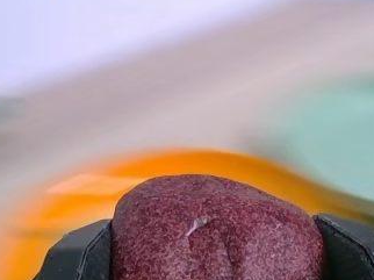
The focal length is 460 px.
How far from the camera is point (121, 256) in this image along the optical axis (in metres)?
0.086

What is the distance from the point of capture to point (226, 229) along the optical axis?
3.41 inches

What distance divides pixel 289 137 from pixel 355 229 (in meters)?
0.263

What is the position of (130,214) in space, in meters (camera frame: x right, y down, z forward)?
(-0.012, 0.015, 0.093)

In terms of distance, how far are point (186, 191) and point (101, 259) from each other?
0.078ft

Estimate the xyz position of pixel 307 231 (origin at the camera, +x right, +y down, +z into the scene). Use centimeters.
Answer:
(2.4, 1.8, 9.0)

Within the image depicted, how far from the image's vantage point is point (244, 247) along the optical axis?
3.30 inches

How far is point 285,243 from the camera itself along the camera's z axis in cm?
8.6

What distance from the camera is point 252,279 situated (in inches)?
3.15

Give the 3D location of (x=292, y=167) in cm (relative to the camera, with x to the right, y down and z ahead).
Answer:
(6.8, 1.9, 30.1)

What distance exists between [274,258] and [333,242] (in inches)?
0.48

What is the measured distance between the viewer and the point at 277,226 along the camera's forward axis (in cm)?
8.8

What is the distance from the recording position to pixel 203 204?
92 millimetres

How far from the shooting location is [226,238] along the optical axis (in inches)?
3.36

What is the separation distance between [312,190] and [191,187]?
0.639 feet

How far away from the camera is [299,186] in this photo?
283mm
